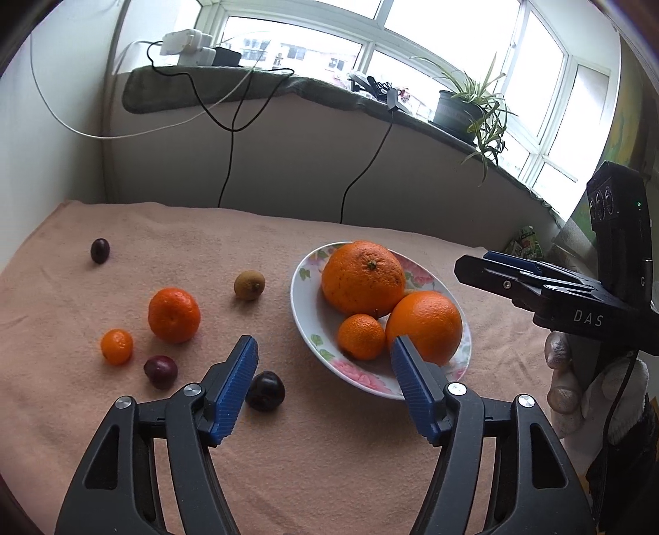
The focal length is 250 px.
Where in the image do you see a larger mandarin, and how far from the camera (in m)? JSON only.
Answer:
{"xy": [174, 315], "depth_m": 0.150}

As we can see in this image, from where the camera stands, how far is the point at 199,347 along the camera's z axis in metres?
0.167

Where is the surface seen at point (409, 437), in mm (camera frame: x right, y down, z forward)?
(64, 122, 153)

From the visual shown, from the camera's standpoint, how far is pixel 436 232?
0.619m

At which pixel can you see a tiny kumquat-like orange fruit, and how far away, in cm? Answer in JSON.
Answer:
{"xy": [117, 346], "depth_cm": 12.5}

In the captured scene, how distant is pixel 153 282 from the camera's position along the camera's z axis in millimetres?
194

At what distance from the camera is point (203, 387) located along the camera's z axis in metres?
0.075

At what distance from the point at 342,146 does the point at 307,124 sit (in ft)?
0.255

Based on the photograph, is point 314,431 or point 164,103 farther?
point 164,103

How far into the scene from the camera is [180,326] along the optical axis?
15.3cm

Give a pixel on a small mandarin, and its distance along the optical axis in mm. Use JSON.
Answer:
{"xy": [361, 336], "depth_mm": 177}

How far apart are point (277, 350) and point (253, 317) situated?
36mm

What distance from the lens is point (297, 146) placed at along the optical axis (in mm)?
398

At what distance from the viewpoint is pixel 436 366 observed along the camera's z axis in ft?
0.288

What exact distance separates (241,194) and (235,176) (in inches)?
1.45

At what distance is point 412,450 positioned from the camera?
0.144 metres

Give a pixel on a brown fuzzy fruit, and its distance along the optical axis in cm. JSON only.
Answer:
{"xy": [249, 284], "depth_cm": 20.4}

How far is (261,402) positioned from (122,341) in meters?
0.107

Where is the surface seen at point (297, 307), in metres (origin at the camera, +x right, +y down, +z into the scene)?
(-0.020, 0.025, 0.187)

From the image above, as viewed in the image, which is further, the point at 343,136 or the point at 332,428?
the point at 343,136

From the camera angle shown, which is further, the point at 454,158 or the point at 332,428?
the point at 454,158
